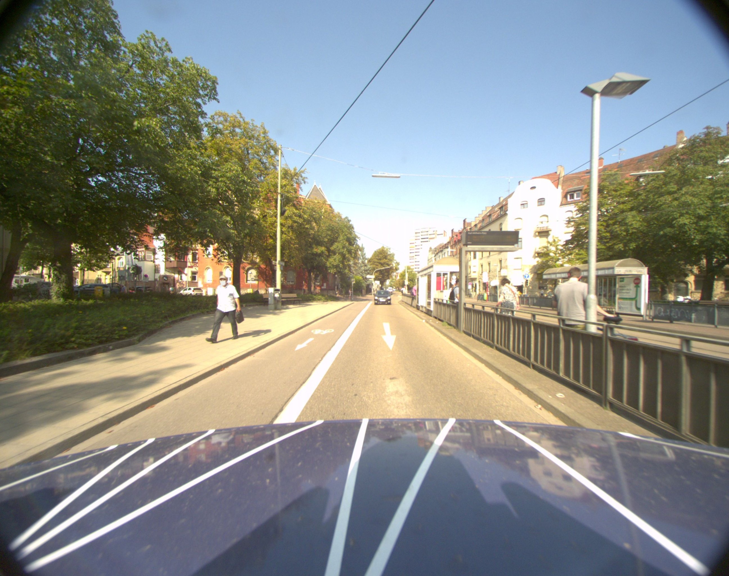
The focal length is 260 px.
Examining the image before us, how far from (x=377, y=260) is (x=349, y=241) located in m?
37.3

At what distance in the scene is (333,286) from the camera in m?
50.6

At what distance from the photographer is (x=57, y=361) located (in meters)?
4.60

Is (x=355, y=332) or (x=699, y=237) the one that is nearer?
(x=355, y=332)

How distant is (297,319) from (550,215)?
4599 centimetres

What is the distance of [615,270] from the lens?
11.9 meters

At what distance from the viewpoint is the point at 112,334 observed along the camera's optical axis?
5.63 m

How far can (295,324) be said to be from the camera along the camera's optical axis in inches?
423

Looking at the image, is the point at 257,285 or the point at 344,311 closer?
the point at 344,311

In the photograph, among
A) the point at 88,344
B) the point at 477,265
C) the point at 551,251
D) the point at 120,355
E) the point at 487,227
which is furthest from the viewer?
the point at 477,265

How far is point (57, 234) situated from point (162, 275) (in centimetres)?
4848

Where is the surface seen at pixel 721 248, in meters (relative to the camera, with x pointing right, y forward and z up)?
(22.62, 16.29, 2.69)

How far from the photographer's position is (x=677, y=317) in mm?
10544

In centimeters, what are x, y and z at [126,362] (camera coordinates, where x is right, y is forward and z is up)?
(-479, 511, -143)

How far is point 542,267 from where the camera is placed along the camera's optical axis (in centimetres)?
3882

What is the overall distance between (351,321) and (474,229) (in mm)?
60081

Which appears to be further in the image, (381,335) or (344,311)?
(344,311)

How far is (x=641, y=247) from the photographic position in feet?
69.2

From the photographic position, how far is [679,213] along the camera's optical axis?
1687 cm

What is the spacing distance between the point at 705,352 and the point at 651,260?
22.3 meters

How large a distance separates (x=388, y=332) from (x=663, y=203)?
75.8 ft

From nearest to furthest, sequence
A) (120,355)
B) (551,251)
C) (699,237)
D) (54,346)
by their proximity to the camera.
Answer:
(54,346), (120,355), (699,237), (551,251)

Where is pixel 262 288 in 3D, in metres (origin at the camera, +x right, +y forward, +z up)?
(-16.35, 40.35, 0.40)
